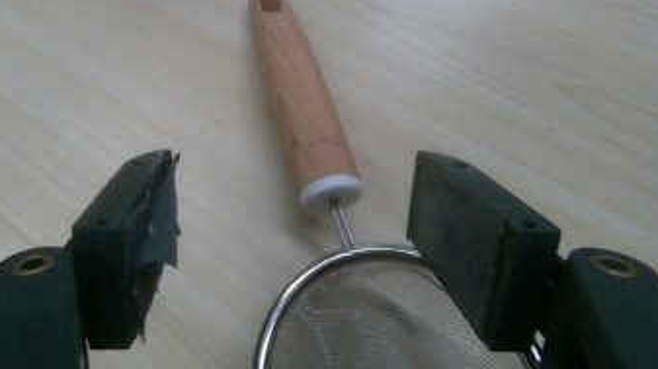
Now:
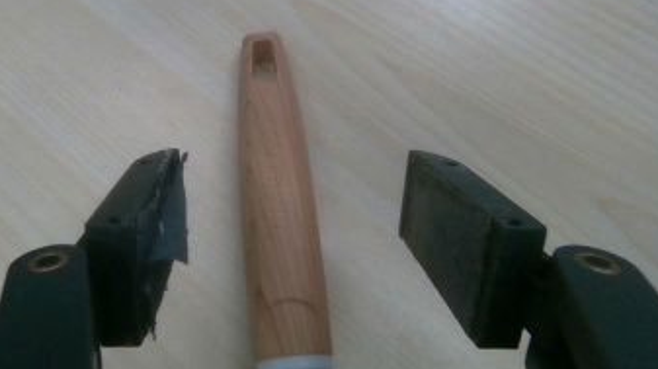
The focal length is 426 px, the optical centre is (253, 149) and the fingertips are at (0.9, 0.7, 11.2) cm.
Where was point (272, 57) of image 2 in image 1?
[276, 0]
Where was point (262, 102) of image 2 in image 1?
[273, 23]
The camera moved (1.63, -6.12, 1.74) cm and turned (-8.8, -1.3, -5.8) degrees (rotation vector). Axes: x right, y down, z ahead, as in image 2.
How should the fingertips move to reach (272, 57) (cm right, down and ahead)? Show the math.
Match in image 1: (276, 0)
Lens distortion: small
Corrected for the turn = (276, 0) rotated by (8.8, 1.3, 5.8) degrees = (307, -75)
Parallax in y = -75 - 57 = -132 px
Pixels from centre = -75 - 149 = -224 px
Depth = (focal length * move down - pixels from centre * move ahead) / parallax = (426 * (-6.12) - (-224) * 1.74) / (-132) = (-2607.12 - (-389.76)) / (-132) = -2217.36 / (-132) = 16.8 cm
Right of the camera = (x - centre x) * depth / focal length = (272 - 253) * 16.8 / 426 = 0.7 cm
Down from the camera = (y - centre y) * depth / focal length = (57 - 149) * 16.8 / 426 = -3.6 cm
Offset = (right, down, depth) - fingertips = (0.7, -3.6, 16.8) - (0.9, 0.7, 11.2) = (-0.2, -4.3, 5.6) cm
Between the fingers? no
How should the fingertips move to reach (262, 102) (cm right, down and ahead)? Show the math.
Match in image 1: (273, 23)
Lens distortion: small
Corrected for the turn = (273, 23) rotated by (8.8, 1.3, 5.8) degrees = (301, -49)
Parallax in y = -49 - 102 = -151 px
Pixels from centre = -49 - 149 = -198 px
Depth = (focal length * move down - pixels from centre * move ahead) / parallax = (426 * (-6.12) - (-198) * 1.74) / (-151) = (-2607.12 - (-344.52)) / (-151) = -2262.6 / (-151) = 15.0 cm
Right of the camera = (x - centre x) * depth / focal length = (262 - 253) * 15.0 / 426 = 0.3 cm
Down from the camera = (y - centre y) * depth / focal length = (102 - 149) * 15.0 / 426 = -1.7 cm
Offset = (right, down, depth) - fingertips = (0.3, -1.7, 15.0) - (0.9, 0.7, 11.2) = (-0.6, -2.4, 3.8) cm
Between the fingers? no
